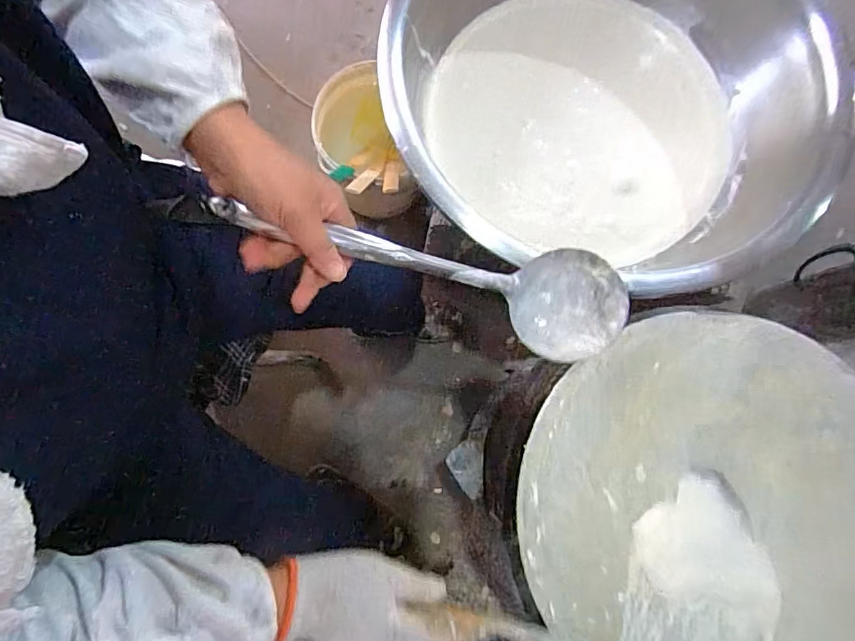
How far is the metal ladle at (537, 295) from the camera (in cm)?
40.6
